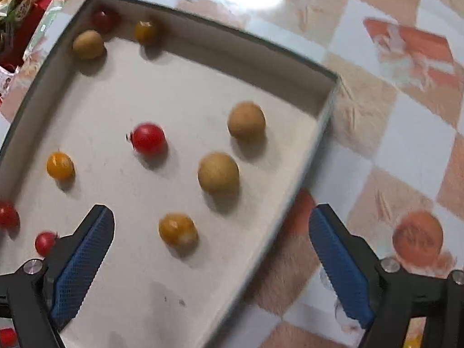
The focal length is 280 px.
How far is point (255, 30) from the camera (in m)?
0.21
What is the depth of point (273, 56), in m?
0.17
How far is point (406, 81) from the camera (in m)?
0.18
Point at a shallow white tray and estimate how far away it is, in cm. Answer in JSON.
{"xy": [152, 309], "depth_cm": 17.0}
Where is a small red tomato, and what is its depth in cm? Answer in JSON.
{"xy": [147, 138], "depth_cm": 17.9}
